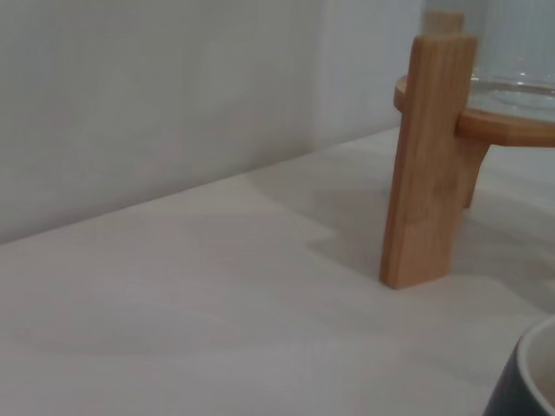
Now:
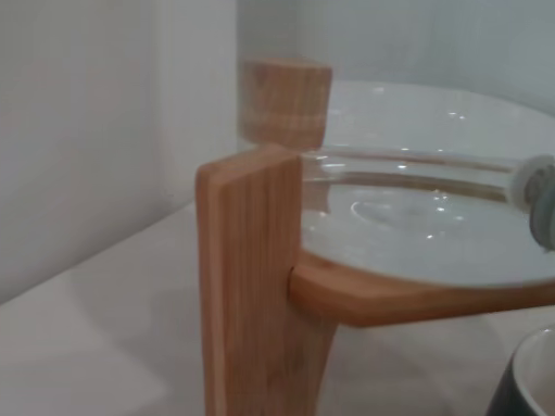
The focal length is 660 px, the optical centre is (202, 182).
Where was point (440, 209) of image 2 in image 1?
[551, 100]
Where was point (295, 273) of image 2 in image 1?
[463, 115]
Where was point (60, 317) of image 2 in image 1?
[248, 195]
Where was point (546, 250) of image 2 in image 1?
out of view
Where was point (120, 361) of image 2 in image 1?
[298, 219]
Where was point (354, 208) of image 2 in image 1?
[496, 95]
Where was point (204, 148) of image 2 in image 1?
[344, 105]
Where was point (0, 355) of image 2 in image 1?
[212, 209]
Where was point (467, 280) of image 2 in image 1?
out of view
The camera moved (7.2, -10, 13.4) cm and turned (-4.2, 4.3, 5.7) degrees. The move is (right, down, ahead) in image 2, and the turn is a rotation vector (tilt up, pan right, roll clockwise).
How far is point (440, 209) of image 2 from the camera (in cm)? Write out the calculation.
Same point in image 1: (551, 100)
Lens distortion: small
Corrected for the turn = (551, 100) rotated by (4.2, -4.3, -5.7) degrees = (482, 23)
Shift in y = 23 − 209 = -186 px
Pixels from centre = 23 − 182 = -159 px
Depth = (focal length × move down − pixels from centre × move ahead) ÷ shift = (660 × (-10) − (-159) × 13.4) ÷ (-186) = (-6600 − (-2130.6)) ÷ (-186) = -4469.4 ÷ (-186) = 24.0 cm
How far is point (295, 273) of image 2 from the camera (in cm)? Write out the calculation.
Same point in image 1: (463, 115)
Lens distortion: small
Corrected for the turn = (463, 115) rotated by (4.2, -4.3, -5.7) degrees = (400, 45)
Shift in y = 45 − 273 = -228 px
Pixels from centre = 45 − 182 = -137 px
Depth = (focal length × move down − pixels from centre × move ahead) ÷ shift = (660 × (-10) − (-137) × 13.4) ÷ (-228) = (-6600 − (-1835.8)) ÷ (-228) = -4764.2 ÷ (-228) = 20.9 cm
